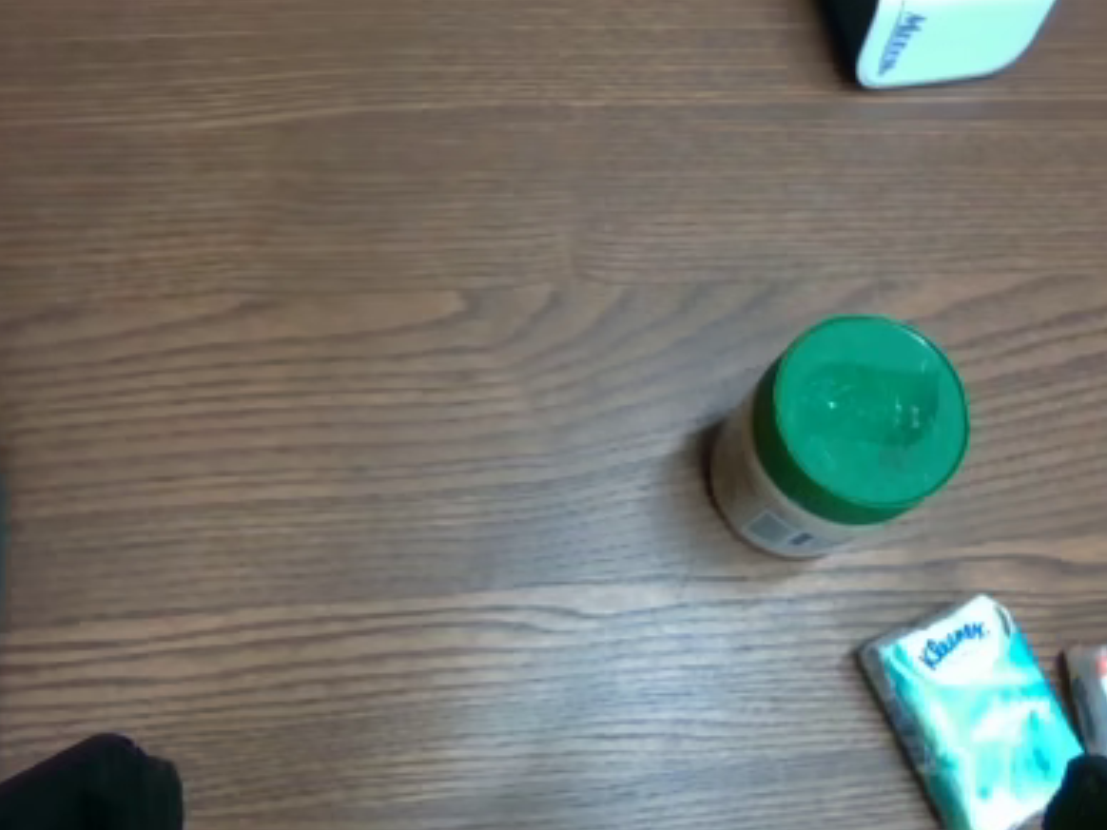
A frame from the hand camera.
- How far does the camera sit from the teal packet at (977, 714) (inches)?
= 12.8
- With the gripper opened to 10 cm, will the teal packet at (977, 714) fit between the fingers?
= Yes.
